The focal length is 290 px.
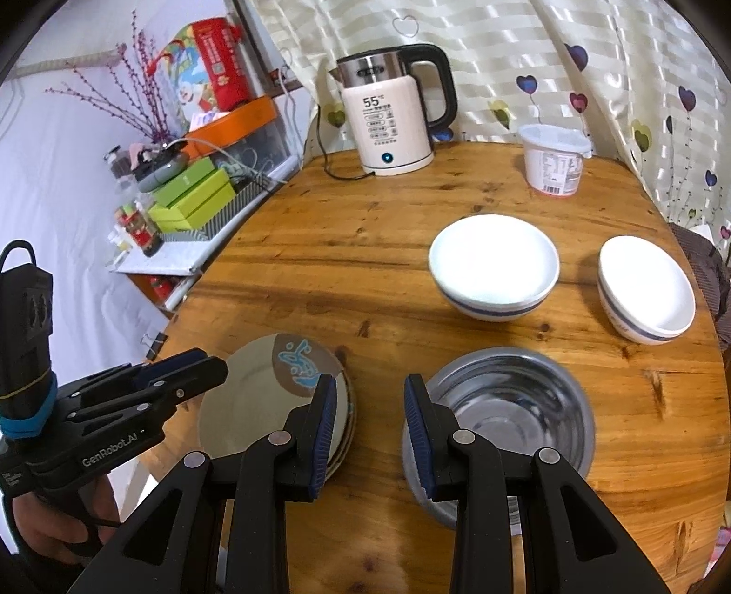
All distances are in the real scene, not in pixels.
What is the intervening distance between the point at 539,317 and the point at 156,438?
29.8cm

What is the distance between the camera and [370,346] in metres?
0.264

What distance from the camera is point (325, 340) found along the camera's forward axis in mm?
283

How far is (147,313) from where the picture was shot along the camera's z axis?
3.173 ft

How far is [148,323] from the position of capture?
3.193 feet

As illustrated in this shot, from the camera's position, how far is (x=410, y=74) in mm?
377

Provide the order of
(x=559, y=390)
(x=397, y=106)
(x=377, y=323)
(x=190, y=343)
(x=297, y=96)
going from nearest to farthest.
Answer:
(x=559, y=390)
(x=377, y=323)
(x=190, y=343)
(x=397, y=106)
(x=297, y=96)

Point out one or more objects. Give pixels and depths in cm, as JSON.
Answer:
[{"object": "large white bowl", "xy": [493, 263], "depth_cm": 24.4}, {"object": "steel bowl", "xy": [507, 402], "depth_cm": 18.6}]

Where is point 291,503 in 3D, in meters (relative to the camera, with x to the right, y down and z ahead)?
(-0.060, 0.166, 0.181)

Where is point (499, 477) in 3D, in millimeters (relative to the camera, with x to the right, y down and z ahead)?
(34, 46, 57)

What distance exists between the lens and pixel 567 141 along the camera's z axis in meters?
0.283

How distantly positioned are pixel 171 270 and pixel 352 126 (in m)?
0.480

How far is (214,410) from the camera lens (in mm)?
226

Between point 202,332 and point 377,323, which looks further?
point 202,332

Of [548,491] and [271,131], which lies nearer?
[548,491]

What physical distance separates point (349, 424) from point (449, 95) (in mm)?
513

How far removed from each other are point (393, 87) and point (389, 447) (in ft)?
1.609

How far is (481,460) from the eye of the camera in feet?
0.211
